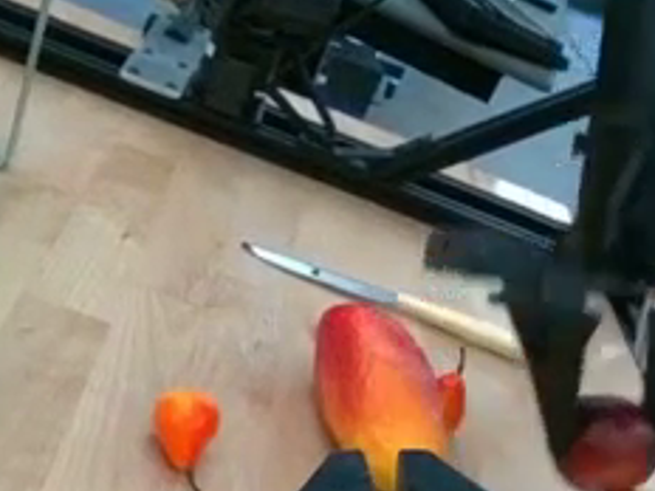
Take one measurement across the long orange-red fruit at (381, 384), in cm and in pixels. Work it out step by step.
Actual span ≈ 6.3 cm
Edge pixels: (327, 428), (422, 353)
Span in the image = √((422 − 327)² + (428 − 353)²) = 121 px
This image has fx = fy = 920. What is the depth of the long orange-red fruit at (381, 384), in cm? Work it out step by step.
Distance from the camera = focal length × actual span ÷ span in the image = 920 × 6.3 ÷ 121 = 47.9 cm
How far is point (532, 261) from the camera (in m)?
0.381
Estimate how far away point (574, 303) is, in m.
0.380
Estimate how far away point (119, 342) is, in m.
0.472
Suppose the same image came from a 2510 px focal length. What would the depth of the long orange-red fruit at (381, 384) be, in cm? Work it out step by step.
Distance from the camera = focal length × actual span ÷ span in the image = 2510 × 6.3 ÷ 121 = 130.7 cm
